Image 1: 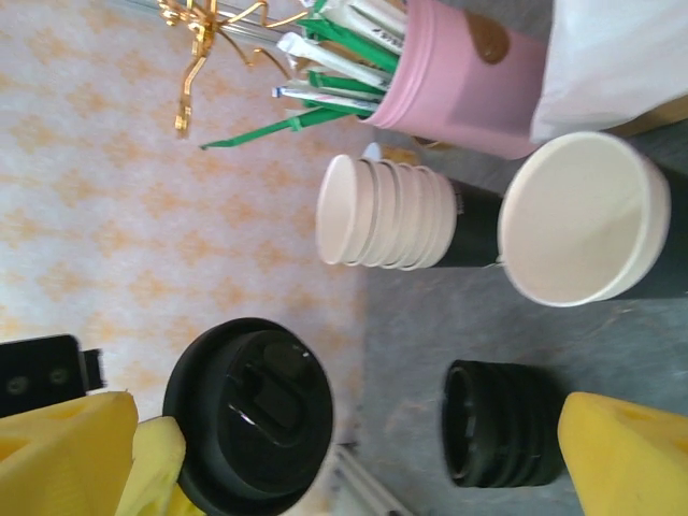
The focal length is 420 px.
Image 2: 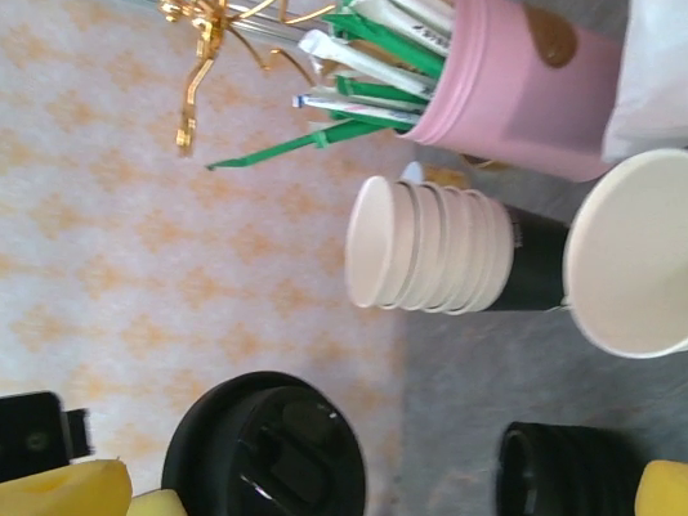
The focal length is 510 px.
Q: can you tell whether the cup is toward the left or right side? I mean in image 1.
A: right
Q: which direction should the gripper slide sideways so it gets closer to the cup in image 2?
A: right
